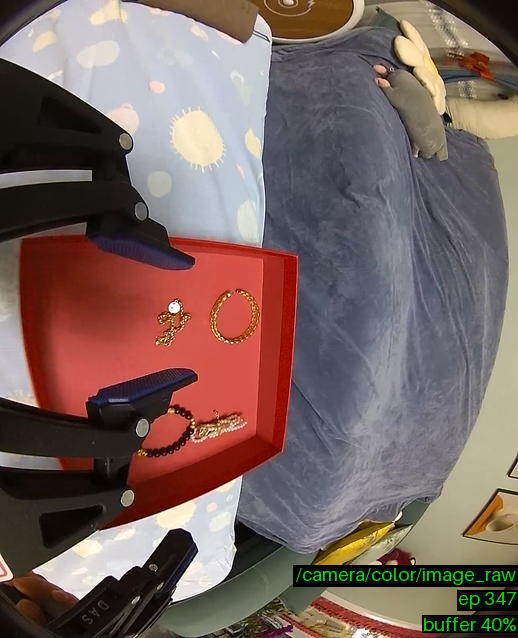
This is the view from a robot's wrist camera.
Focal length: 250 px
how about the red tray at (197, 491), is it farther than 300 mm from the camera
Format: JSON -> {"result": false}
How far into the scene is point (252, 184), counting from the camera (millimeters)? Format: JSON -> {"result_mm": 243}
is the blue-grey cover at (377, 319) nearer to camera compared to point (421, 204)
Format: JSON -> {"result": true}
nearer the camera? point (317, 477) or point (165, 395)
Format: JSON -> {"result": "point (165, 395)"}
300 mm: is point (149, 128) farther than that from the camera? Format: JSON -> {"result": false}
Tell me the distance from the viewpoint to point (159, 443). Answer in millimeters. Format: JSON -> {"result_mm": 222}
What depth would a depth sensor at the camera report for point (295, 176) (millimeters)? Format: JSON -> {"result_mm": 647}
